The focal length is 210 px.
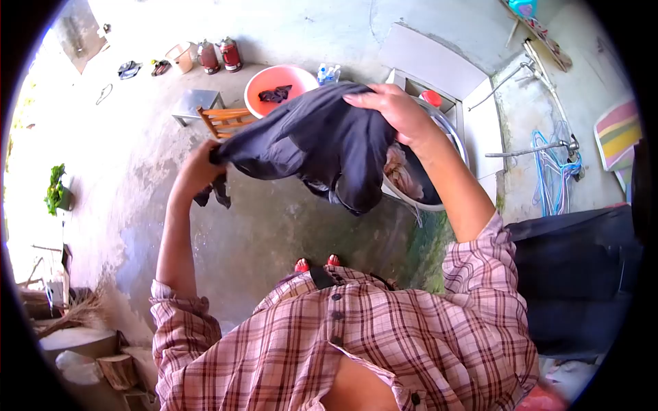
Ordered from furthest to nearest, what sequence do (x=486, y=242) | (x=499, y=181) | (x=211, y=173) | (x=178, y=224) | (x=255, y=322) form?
(x=499, y=181)
(x=211, y=173)
(x=178, y=224)
(x=486, y=242)
(x=255, y=322)

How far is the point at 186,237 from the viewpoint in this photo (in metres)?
0.298

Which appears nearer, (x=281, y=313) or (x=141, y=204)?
(x=281, y=313)

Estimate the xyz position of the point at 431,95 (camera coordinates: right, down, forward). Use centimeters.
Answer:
(77.9, -72.6, 131.4)

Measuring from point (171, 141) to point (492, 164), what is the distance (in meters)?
2.351

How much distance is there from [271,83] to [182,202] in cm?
104.6

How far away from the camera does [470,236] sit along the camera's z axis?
272 millimetres

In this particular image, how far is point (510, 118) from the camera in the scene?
0.879m

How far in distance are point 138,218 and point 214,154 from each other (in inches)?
64.75

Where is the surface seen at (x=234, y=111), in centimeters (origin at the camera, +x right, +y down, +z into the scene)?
(-59.4, -51.9, 118.4)

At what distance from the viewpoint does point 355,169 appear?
1.189ft

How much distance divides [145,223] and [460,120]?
2697 mm

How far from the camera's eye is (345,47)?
4.625 feet

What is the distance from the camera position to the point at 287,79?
1115mm

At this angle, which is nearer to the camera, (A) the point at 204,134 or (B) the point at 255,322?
(B) the point at 255,322

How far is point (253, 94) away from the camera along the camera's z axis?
3.431 ft

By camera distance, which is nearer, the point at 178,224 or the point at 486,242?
the point at 486,242

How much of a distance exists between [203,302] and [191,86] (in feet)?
7.001

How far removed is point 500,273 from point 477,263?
57 mm

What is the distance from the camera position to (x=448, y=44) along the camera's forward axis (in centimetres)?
102.0

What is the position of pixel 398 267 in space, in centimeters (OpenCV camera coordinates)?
(53.0, 55.1, 143.9)

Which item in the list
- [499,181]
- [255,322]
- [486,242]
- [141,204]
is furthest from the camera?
[141,204]

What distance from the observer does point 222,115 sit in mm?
1192
